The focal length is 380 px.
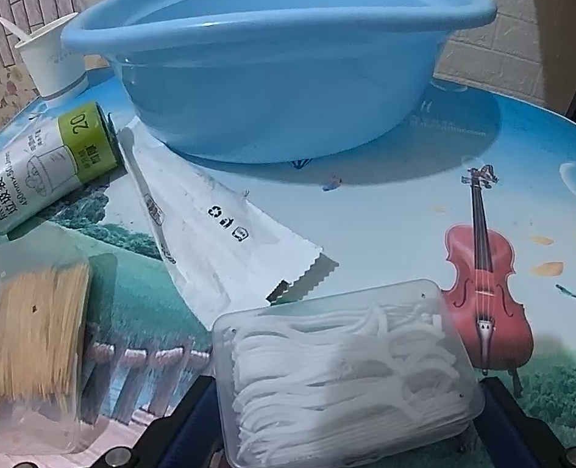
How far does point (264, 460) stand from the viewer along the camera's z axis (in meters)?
0.087

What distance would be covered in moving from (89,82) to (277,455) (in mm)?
407

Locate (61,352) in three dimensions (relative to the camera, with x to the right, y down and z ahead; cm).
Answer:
(-9.2, 4.3, 12.4)

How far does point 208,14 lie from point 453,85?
8.43 inches

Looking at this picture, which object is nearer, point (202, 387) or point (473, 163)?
point (202, 387)

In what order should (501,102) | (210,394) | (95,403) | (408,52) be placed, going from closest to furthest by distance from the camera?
(210,394)
(95,403)
(408,52)
(501,102)

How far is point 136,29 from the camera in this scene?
0.113 metres

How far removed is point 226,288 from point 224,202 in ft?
0.133

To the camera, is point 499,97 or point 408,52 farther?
point 499,97

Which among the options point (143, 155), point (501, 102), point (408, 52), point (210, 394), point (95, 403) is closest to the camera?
point (210, 394)

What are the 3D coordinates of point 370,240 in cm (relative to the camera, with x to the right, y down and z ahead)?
(3.7, 0.3, 16.6)

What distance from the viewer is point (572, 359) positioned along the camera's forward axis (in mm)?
116

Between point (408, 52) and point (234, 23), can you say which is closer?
point (234, 23)

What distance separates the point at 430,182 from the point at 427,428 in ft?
0.451

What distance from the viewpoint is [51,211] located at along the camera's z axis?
202 millimetres

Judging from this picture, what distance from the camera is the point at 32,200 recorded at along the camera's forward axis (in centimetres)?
18.3

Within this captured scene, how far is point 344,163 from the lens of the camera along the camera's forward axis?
203mm

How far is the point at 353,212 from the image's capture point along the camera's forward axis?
17.8 centimetres

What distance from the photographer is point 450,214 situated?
174mm

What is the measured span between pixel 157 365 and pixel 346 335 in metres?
0.075

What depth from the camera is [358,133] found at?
0.187 m

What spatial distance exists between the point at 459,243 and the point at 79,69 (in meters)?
0.379

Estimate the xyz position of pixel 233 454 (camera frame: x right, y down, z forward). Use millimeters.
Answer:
(-17, 59, 89)
